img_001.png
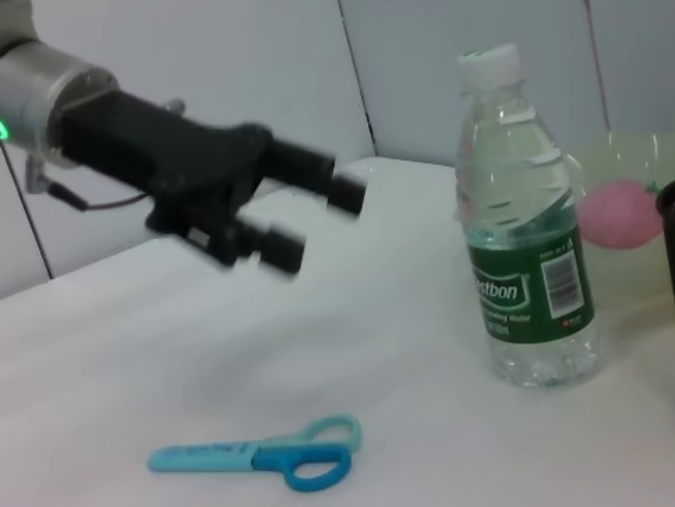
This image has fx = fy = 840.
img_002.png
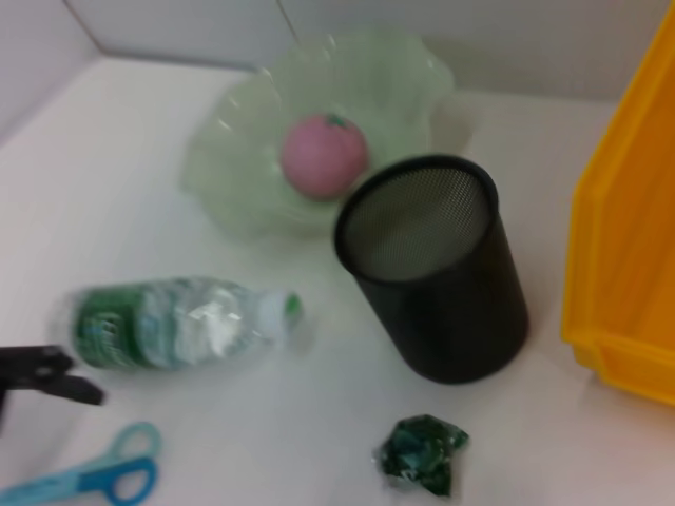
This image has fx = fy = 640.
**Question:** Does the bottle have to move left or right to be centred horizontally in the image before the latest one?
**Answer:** Left.

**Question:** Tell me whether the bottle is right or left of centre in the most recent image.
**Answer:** Left.

